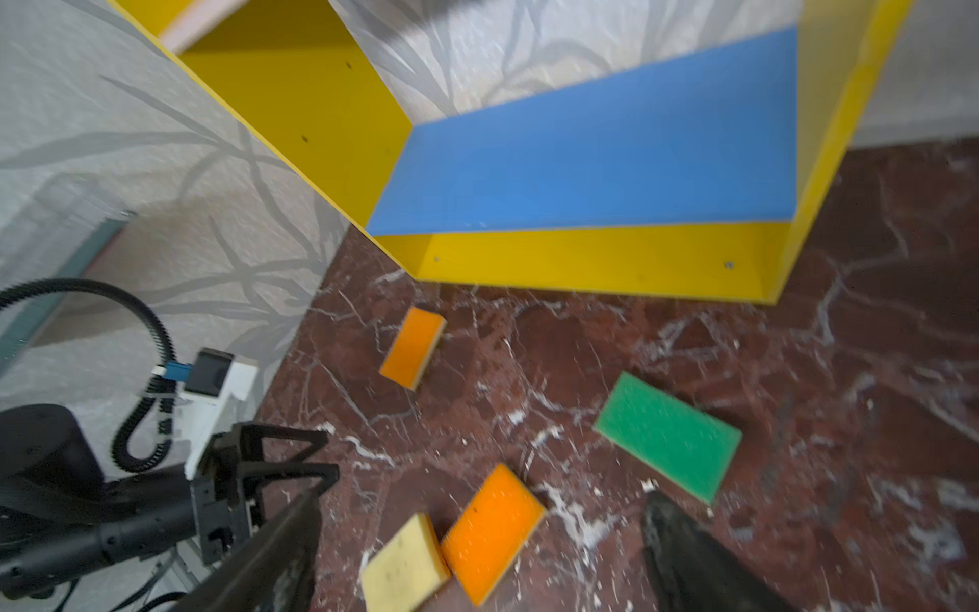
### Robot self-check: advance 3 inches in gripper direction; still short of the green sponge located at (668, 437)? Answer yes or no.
yes

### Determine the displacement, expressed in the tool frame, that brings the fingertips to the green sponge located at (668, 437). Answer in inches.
right 7.3 inches / down 6.7 inches / forward 7.4 inches

